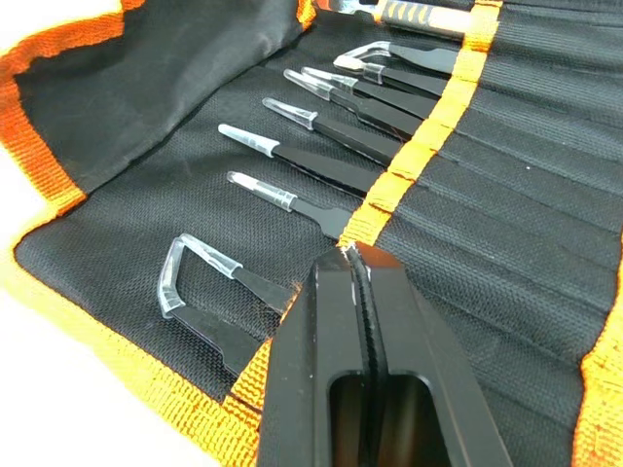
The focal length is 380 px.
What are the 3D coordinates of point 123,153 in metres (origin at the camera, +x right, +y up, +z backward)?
(-0.070, 0.029, -0.142)

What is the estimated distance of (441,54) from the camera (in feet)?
0.518

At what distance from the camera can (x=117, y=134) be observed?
5.61 inches

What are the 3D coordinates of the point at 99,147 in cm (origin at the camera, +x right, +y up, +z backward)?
(-7.7, 3.1, -13.9)

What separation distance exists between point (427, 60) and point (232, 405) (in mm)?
148

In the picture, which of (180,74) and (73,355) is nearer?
(73,355)

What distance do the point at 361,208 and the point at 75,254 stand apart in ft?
0.299

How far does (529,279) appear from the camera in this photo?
98 millimetres

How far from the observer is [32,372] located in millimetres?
106

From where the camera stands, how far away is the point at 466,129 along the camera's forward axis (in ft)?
0.453

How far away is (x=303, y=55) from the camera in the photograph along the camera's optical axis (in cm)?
17.6

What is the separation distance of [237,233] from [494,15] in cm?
13.6

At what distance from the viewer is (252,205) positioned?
126 mm

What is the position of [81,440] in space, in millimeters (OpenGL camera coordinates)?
(-59, -53, -96)

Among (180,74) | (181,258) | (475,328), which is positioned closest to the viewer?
(475,328)

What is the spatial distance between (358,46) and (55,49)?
0.392 ft

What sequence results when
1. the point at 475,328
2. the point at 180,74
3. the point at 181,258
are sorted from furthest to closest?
the point at 180,74
the point at 181,258
the point at 475,328

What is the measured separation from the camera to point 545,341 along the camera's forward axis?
0.092 m

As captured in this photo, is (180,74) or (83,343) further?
(180,74)

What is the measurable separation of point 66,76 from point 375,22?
132 millimetres

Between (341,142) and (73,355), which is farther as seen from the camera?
(341,142)

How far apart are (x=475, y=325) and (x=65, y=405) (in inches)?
4.33

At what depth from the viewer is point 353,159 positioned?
0.439 ft
